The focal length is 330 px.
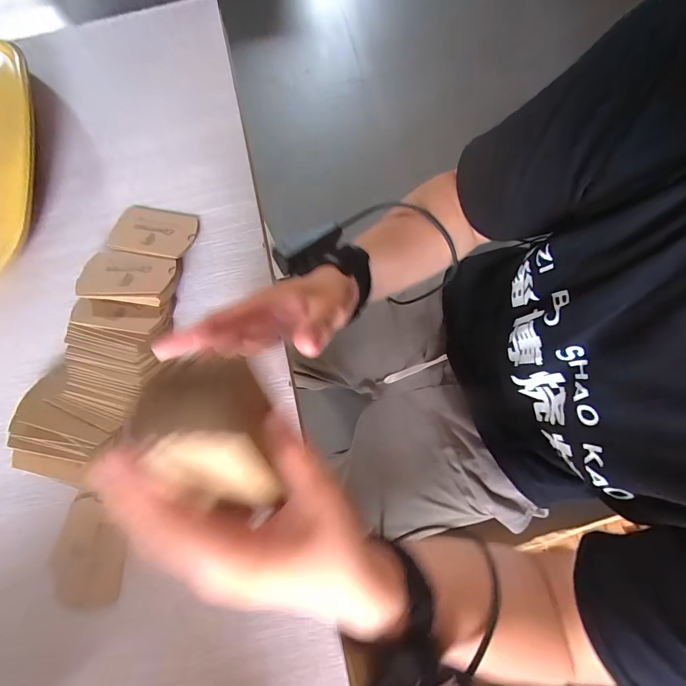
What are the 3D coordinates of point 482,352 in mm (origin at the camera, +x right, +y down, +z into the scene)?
(210, 14, 500)

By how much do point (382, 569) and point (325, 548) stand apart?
0.052 metres

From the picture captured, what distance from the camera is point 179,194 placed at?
15.71 inches

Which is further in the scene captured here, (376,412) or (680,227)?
(376,412)

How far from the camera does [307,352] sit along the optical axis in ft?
0.701

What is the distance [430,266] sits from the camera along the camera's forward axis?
0.387m

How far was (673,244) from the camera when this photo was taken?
18.8 cm

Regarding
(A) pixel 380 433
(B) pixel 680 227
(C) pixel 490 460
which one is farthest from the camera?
(A) pixel 380 433

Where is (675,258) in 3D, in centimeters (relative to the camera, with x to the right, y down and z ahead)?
(18.9, -4.8, 19.0)

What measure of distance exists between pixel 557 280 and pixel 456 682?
0.290 meters

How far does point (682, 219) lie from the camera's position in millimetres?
181

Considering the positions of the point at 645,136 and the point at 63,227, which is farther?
the point at 63,227

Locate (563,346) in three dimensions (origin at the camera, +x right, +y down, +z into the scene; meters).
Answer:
(0.187, 0.003, 0.283)

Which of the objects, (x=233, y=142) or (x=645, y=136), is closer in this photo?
(x=645, y=136)

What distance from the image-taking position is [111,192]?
0.395 meters

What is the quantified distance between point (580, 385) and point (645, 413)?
0.174ft

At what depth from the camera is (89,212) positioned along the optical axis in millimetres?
392

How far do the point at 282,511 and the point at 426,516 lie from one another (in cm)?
36.5

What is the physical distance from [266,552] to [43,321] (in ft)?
1.226

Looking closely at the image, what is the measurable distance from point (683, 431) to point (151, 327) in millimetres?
436

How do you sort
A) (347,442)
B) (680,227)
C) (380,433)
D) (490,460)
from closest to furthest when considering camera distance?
(680,227)
(490,460)
(380,433)
(347,442)

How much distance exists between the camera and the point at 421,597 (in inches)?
8.44

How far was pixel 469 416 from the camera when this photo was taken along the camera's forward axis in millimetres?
498
